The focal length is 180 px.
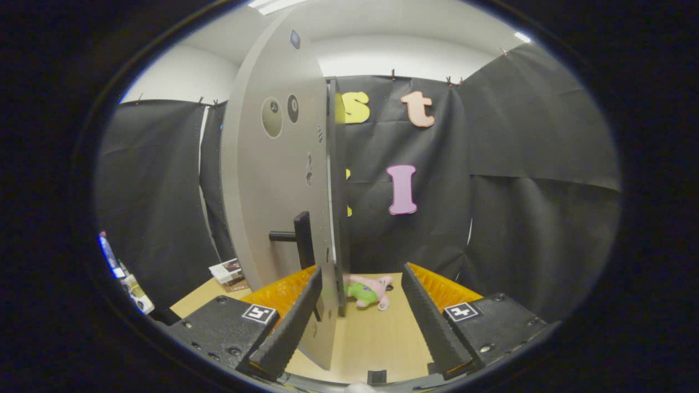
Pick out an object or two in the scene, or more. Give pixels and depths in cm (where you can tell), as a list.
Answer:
- plush toy [368, 292]: 62.9 cm
- shoe cabinet door [272, 179]
- bench [372, 339]

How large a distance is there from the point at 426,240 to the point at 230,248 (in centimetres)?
136.0

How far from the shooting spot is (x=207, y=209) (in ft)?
3.35

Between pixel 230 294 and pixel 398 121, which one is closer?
pixel 230 294

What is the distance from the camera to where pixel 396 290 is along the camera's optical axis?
29.60 inches

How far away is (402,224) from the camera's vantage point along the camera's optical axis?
1005 mm

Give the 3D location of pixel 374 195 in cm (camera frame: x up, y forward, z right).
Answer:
(0.4, 100.1, 14.2)

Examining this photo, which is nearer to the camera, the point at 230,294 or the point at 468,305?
the point at 468,305

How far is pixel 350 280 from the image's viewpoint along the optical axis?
69.6cm

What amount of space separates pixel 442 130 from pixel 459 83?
450 mm

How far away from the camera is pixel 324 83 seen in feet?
1.30

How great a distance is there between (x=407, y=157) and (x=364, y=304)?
876 mm

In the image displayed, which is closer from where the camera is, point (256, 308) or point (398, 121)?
point (256, 308)

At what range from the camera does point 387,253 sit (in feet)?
3.42

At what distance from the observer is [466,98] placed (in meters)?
0.74

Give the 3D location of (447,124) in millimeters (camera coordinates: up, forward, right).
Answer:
(501, 862, 582)

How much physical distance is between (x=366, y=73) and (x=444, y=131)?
0.67 m

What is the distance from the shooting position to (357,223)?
3.386ft
